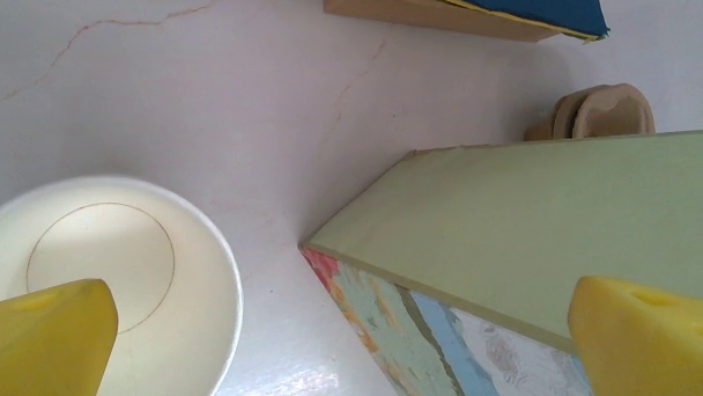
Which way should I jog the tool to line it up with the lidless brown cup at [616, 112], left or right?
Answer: It's right for the lidless brown cup at [616, 112].
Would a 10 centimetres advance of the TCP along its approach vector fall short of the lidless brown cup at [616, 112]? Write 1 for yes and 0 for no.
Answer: 1
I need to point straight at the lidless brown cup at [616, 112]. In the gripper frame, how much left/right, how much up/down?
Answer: You'd move 22.5 centimetres right and 7.1 centimetres down.
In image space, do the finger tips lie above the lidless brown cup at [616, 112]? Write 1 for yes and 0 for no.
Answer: 0.
